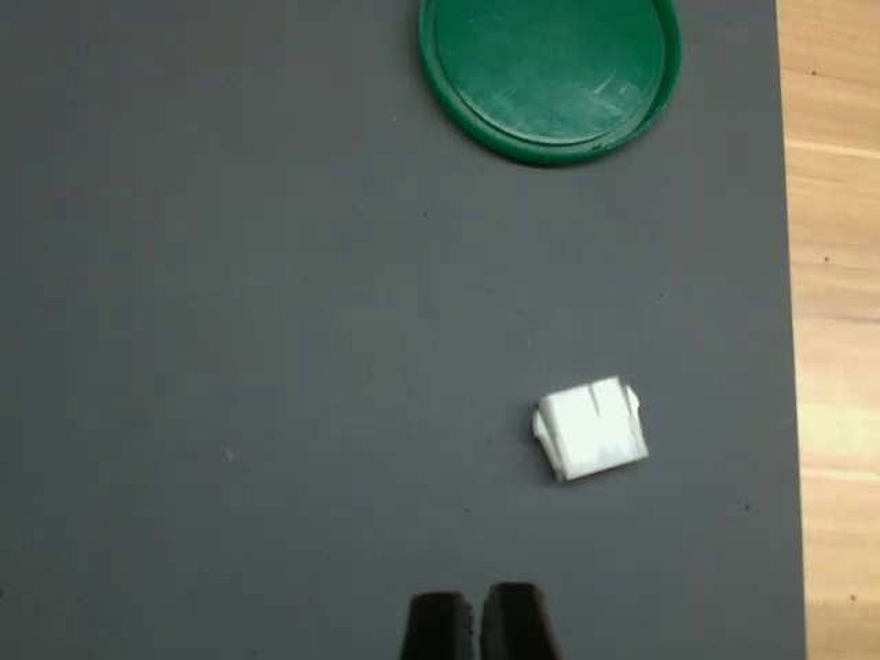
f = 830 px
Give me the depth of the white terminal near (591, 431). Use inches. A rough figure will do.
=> 9
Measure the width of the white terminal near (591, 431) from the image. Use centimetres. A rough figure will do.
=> 3
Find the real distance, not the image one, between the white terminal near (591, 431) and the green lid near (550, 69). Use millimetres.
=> 122
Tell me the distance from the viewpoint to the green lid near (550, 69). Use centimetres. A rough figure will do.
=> 28
